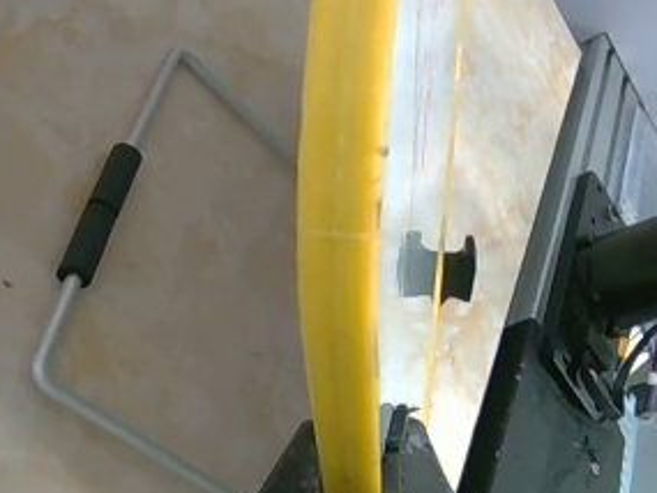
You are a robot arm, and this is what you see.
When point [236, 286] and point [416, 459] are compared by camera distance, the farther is point [236, 286].
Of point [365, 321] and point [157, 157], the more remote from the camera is point [157, 157].
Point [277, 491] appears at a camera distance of 10.5 centimetres.
